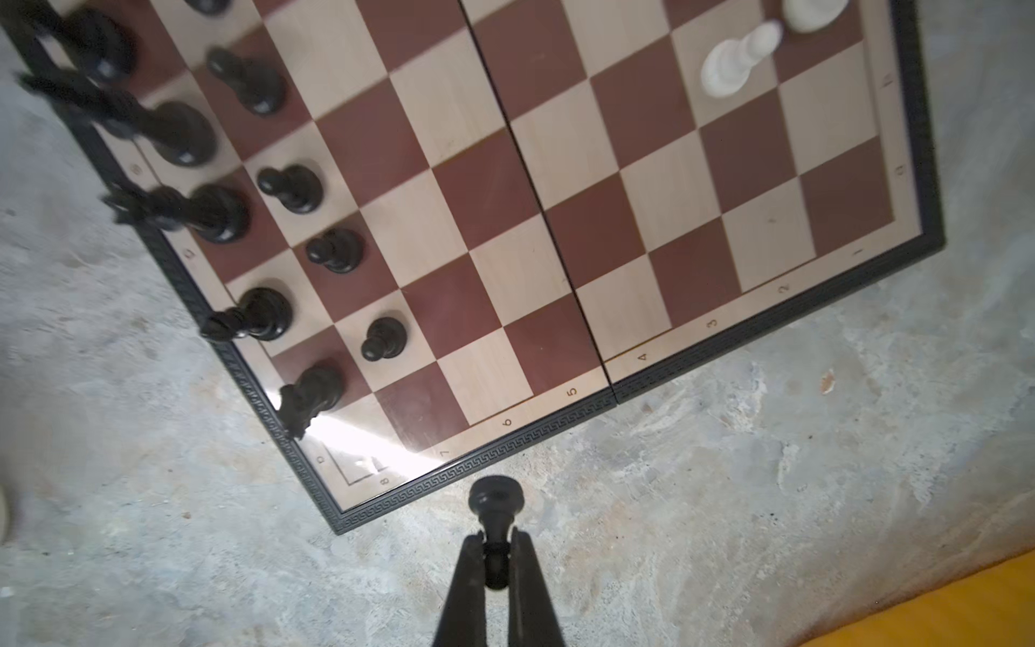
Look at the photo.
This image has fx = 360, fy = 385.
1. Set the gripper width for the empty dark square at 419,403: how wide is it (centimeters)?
3.0cm
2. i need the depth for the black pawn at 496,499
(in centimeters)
10.0cm
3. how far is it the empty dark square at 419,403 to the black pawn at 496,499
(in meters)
0.069m
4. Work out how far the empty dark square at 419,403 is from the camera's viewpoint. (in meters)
0.158m
